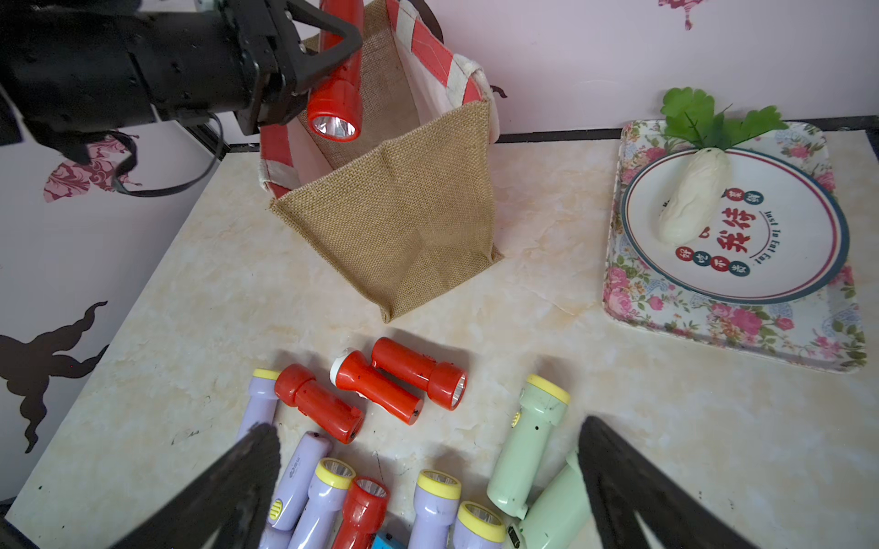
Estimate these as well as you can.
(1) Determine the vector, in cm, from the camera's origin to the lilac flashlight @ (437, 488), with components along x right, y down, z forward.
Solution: (1.0, 20.8, 30.4)
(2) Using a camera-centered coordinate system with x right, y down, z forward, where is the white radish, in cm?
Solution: (29.1, -4.8, 34.7)
